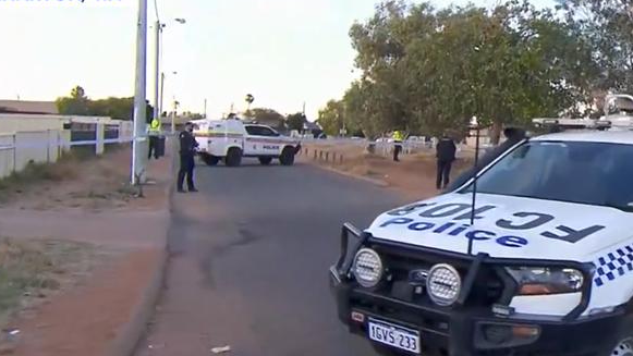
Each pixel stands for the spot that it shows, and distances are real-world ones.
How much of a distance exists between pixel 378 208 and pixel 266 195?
3573 millimetres

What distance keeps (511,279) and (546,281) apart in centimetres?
20

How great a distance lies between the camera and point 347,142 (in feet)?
171

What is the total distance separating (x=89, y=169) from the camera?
25788 mm

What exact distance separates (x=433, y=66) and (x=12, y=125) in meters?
21.0

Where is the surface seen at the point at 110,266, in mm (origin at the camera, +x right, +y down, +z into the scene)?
(-2388, 1023, 9203)

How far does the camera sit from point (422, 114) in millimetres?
30665

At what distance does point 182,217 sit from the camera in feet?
48.0

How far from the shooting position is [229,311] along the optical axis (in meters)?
7.43

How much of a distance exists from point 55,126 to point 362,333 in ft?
113

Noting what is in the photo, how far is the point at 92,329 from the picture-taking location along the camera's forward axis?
6.42m

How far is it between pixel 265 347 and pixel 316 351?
41cm

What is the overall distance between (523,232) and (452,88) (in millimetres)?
18536

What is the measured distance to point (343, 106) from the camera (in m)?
41.1

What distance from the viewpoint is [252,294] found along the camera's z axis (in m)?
8.17

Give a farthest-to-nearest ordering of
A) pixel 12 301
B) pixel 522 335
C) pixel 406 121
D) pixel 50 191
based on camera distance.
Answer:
1. pixel 406 121
2. pixel 50 191
3. pixel 12 301
4. pixel 522 335

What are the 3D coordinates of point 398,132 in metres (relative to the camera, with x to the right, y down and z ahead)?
(3.88, -2.17, 37.74)

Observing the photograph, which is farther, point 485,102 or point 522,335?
point 485,102

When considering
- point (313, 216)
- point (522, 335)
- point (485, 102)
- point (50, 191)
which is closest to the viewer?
point (522, 335)

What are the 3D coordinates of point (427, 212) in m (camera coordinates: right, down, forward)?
(0.75, 0.24, 5.38)

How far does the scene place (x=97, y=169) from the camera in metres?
25.8

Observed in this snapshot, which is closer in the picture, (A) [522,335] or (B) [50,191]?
(A) [522,335]

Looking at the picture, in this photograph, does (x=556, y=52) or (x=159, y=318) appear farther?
(x=556, y=52)
